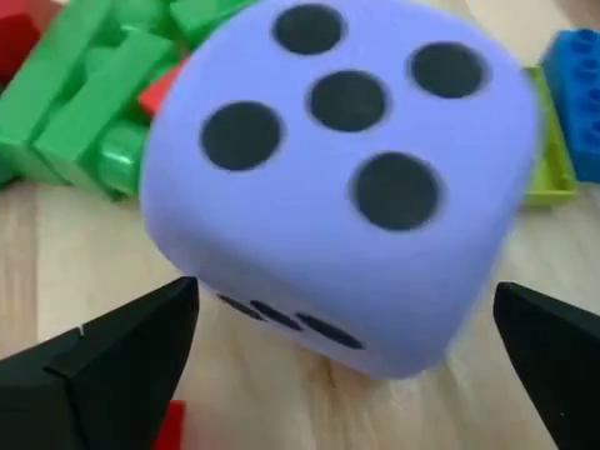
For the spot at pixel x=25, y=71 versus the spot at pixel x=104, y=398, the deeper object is the spot at pixel x=25, y=71.
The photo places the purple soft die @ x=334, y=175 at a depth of 7.7 cm.
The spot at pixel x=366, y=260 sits 7.2 cm from the camera.
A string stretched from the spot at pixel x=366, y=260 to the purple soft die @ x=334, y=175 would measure 1.7 cm.
